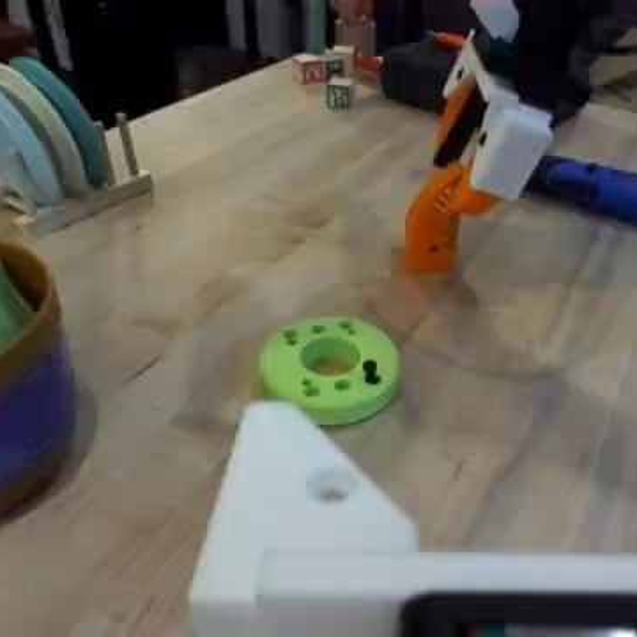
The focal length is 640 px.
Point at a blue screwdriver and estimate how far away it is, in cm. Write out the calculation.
Pixel: (623, 191)
Opposite edges: (615, 217), (627, 171)
Size in the image = √((627 - 615)² + (217 - 171)²) = 48 px
Real size ≈ 4.5 cm
Depth = focal length · real size / size in the image = 640 · 4.5 / 48 = 60.0 cm
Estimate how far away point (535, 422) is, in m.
0.41
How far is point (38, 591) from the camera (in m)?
0.29
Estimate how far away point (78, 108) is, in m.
0.53
